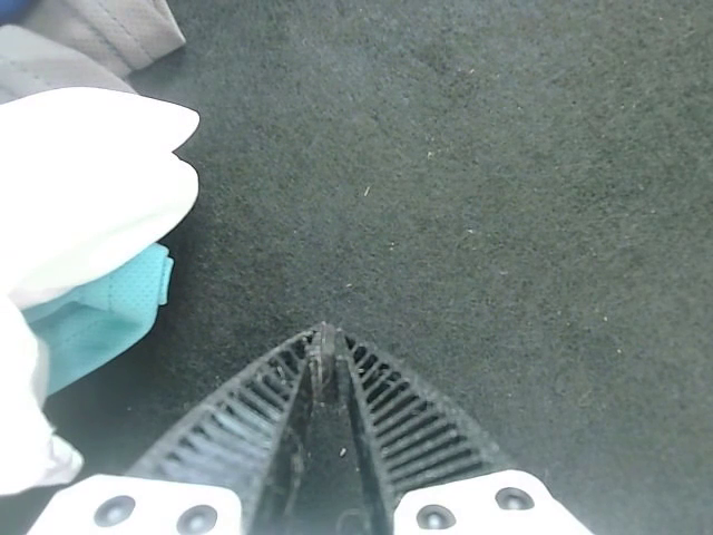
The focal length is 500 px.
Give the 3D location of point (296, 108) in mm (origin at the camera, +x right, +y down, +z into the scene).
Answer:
(-17, -48, 162)

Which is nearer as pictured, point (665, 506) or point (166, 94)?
point (665, 506)

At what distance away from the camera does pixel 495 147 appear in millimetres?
151

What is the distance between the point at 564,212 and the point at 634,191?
0.02 meters

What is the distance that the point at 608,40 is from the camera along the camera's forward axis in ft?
0.50

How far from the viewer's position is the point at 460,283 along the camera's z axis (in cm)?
14.7

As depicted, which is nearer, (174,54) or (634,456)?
(634,456)

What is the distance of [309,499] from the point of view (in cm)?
14.5

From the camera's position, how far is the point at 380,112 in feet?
0.52

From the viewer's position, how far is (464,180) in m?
0.15

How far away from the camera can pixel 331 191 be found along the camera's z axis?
156 millimetres

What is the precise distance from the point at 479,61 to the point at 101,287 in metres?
0.13

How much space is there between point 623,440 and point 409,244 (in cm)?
7.8

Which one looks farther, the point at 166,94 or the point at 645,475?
the point at 166,94

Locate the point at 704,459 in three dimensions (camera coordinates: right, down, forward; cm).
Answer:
(9.3, 5.3, 13.2)

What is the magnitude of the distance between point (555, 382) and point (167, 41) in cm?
16.1

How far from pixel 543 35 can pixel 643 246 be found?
7.0cm

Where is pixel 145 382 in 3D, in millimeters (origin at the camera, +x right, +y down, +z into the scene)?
(-63, 38, 156)

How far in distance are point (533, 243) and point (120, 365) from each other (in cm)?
13.0

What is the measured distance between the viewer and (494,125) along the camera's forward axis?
0.15 m

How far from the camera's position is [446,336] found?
0.15 meters
